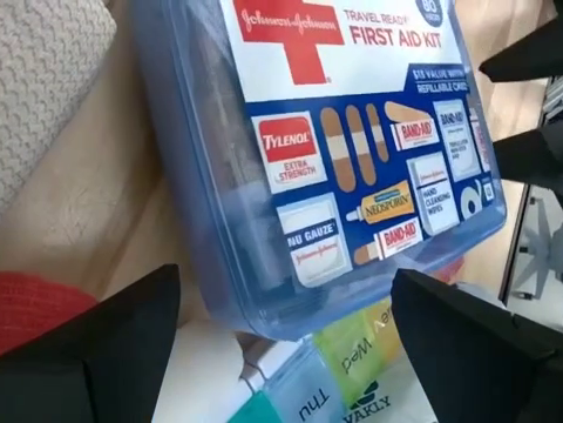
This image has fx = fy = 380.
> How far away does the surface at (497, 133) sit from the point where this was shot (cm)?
about 34.2 centimetres
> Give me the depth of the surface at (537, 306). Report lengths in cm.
about 201.6 centimetres
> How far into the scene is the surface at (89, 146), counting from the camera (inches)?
about 5.0 inches
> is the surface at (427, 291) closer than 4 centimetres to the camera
no
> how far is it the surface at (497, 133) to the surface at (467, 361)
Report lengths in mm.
about 319 millimetres
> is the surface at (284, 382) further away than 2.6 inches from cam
yes
